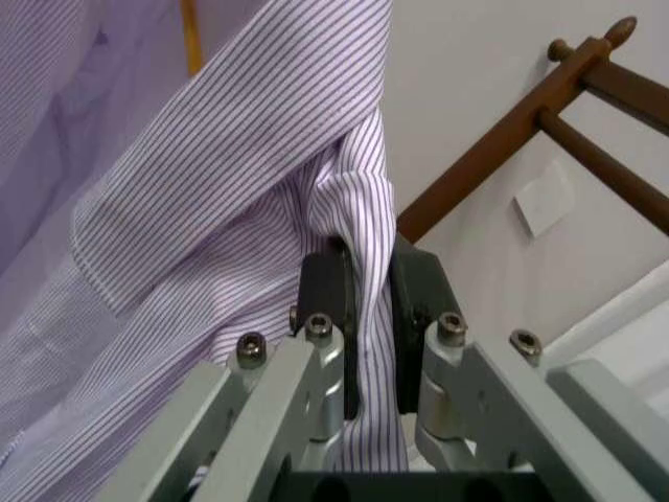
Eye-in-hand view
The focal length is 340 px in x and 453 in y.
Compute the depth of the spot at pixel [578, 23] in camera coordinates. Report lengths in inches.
around 19.6 in
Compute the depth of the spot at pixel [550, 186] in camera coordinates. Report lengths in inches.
around 22.4 in
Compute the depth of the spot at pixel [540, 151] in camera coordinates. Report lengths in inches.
around 21.9 in
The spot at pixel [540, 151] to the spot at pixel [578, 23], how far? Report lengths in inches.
around 5.6 in
